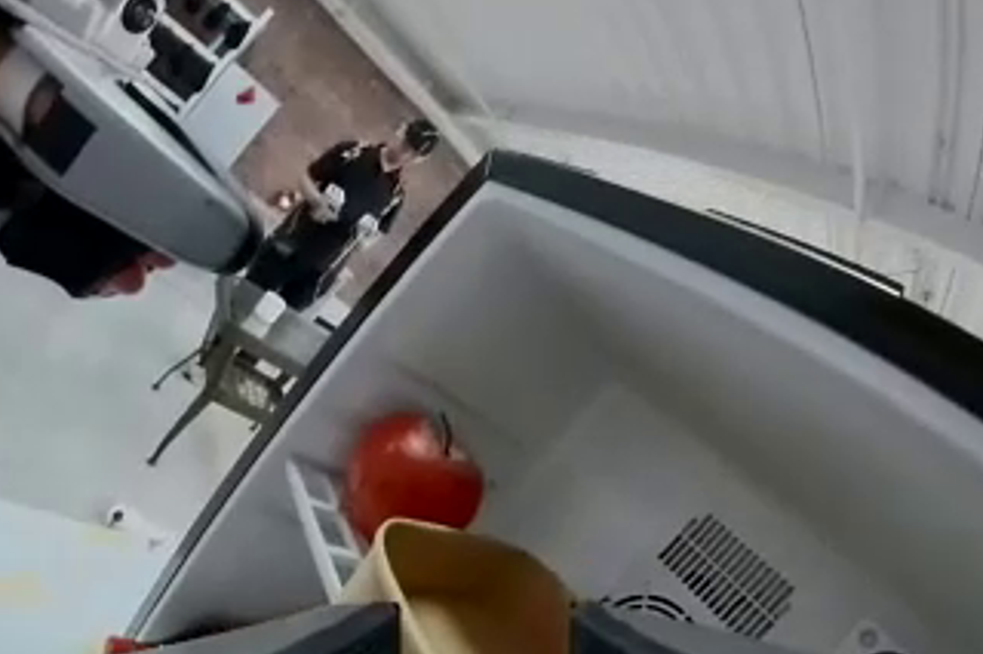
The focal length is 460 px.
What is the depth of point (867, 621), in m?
0.207
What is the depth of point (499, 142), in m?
3.932
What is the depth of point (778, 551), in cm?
25.7
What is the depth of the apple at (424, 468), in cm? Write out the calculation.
Actual span ~ 7.6 cm
Endpoints: (341, 482), (475, 461)
Span in pixels = sqrt((475 - 341)**2 + (482 - 461)**2) = 136 px
Depth = focal length * actual span / span in pixels = 460 * 7.6 / 136 = 25.7 cm
